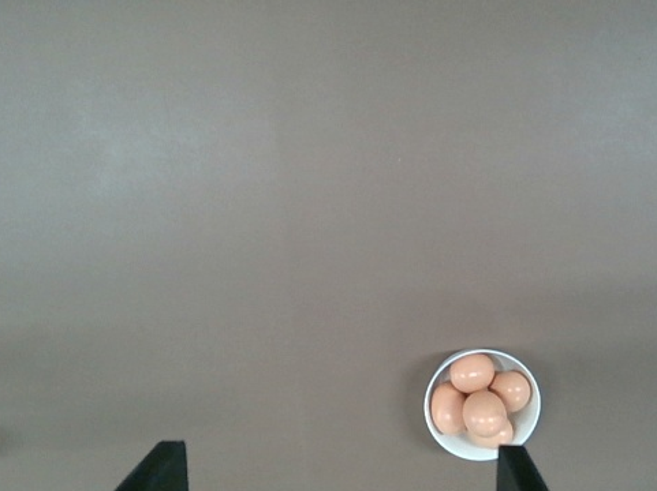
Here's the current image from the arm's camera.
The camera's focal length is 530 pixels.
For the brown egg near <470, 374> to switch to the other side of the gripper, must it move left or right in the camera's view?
Left.
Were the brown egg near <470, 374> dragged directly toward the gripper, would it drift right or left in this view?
Left.
